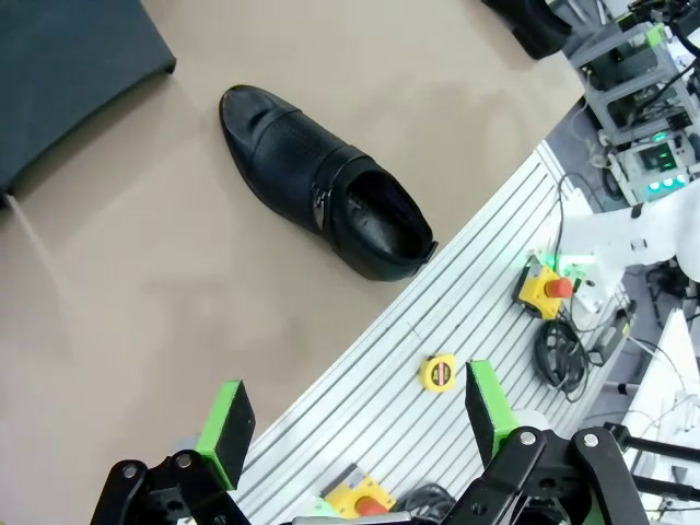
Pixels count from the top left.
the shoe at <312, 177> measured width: 9.6 centimetres.
